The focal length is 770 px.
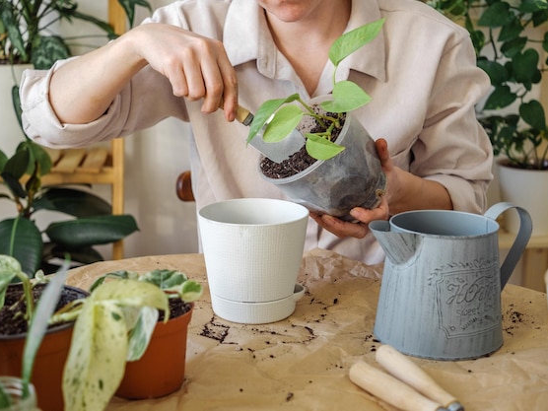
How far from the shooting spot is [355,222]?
1.06 m

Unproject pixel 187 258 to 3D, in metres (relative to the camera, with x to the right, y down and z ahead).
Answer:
(-0.13, 0.08, 1.16)

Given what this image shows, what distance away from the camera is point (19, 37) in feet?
5.76

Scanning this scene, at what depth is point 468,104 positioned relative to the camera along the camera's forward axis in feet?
4.29

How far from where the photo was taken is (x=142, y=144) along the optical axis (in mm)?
2095

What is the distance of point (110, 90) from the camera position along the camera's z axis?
117 cm

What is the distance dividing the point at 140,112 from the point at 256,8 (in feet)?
0.87

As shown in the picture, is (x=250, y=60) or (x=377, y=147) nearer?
(x=377, y=147)

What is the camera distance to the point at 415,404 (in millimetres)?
719

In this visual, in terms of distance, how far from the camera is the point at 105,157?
1.97 metres

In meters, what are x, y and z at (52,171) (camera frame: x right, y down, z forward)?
(-0.54, -0.08, 1.87)

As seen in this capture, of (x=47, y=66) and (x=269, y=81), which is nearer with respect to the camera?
(x=269, y=81)

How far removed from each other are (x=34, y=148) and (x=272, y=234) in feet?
3.50

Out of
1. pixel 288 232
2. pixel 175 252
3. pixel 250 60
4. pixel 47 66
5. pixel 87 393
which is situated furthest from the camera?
pixel 175 252

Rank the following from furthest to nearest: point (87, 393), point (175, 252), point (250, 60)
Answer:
point (175, 252) → point (250, 60) → point (87, 393)

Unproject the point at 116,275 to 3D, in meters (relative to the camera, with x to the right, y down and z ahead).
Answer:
(-0.16, 0.07, 0.77)

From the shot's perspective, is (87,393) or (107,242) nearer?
(87,393)

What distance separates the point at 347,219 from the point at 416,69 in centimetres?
37

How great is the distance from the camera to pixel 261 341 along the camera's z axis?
887 mm

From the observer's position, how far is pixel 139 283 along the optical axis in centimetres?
63

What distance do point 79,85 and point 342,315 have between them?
542mm

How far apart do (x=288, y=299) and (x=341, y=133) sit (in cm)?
22

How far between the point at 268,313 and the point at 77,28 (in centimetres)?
129
